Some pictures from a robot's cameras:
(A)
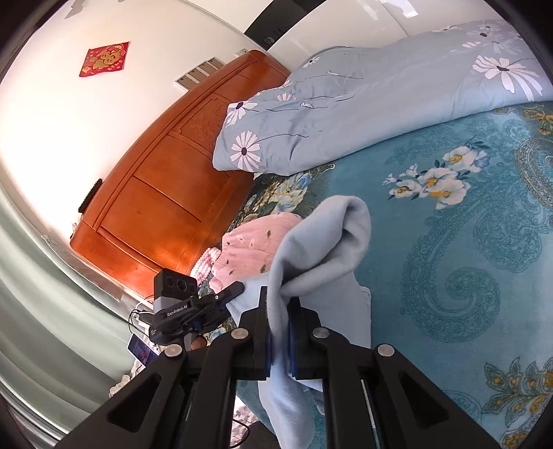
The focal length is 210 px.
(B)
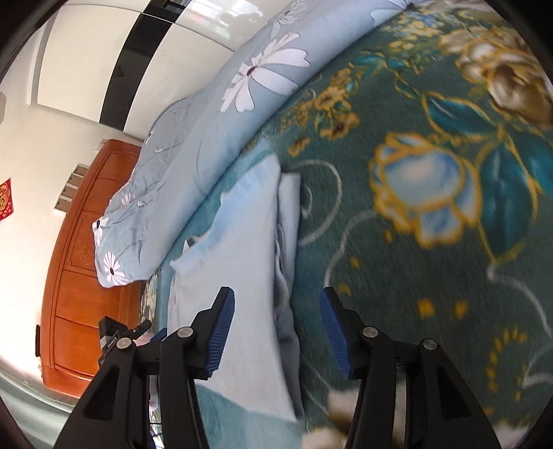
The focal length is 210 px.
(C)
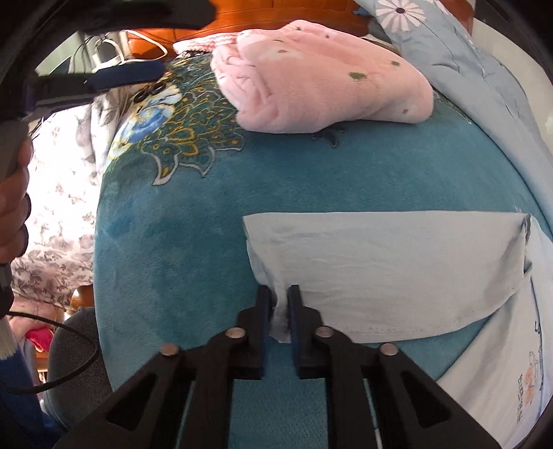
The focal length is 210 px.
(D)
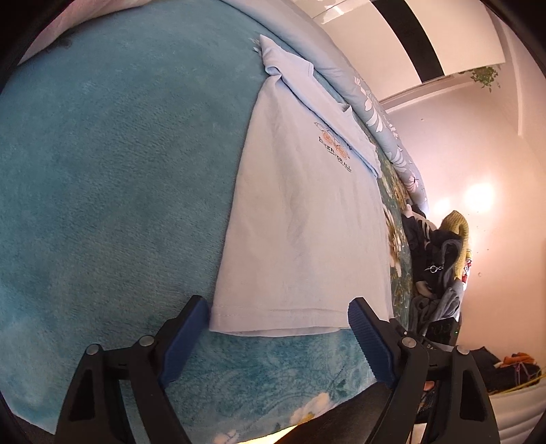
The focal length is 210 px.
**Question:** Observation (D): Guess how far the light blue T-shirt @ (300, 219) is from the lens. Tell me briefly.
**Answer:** Roughly 193 mm.

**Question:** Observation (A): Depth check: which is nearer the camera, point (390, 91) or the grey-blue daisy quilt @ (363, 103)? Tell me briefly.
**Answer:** It's point (390, 91).

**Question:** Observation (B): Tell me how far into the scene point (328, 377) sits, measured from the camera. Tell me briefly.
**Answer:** Estimated at 115 mm.

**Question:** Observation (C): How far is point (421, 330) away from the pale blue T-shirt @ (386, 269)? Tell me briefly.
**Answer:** The distance is about 52 mm.

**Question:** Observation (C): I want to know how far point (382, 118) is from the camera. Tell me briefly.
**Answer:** 184 mm from the camera.

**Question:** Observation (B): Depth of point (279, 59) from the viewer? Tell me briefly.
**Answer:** Close to 205 mm.

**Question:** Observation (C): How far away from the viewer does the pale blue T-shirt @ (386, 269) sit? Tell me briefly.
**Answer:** 128 mm, roughly.

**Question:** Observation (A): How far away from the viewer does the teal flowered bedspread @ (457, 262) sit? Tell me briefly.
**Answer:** I'd say 205 mm.

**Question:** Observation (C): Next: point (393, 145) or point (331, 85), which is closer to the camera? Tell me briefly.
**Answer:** Point (331, 85) is the nearer one.

